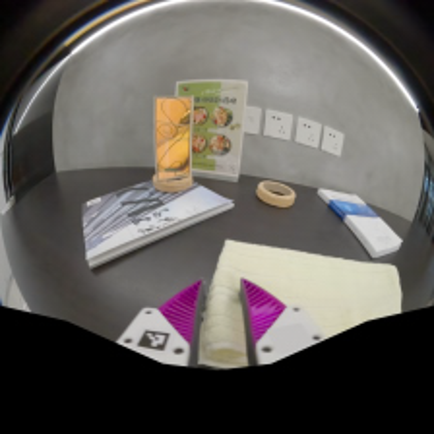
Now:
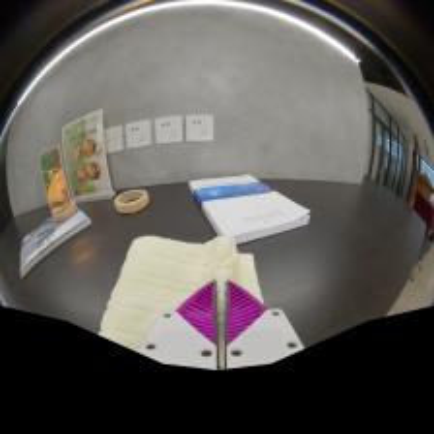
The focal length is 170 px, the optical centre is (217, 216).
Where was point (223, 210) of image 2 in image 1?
[364, 227]
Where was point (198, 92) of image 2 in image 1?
[335, 107]
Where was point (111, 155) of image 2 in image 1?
[241, 135]
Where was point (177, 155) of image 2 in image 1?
[309, 159]
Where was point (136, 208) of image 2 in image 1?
[286, 203]
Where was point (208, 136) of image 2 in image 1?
[337, 151]
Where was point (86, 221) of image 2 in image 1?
[228, 204]
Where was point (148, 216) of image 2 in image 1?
[302, 215]
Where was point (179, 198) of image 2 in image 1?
[316, 203]
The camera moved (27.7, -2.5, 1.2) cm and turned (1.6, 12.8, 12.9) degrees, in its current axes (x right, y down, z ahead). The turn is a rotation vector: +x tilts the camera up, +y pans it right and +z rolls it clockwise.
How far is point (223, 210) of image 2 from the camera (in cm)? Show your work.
Same point in image 1: (364, 227)
Lens distortion: too large to triangulate
Depth by eye: about 36.6 cm
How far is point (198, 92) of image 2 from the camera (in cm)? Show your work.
Same point in image 1: (335, 107)
Lens distortion: too large to triangulate
Depth by eye: about 43.2 cm
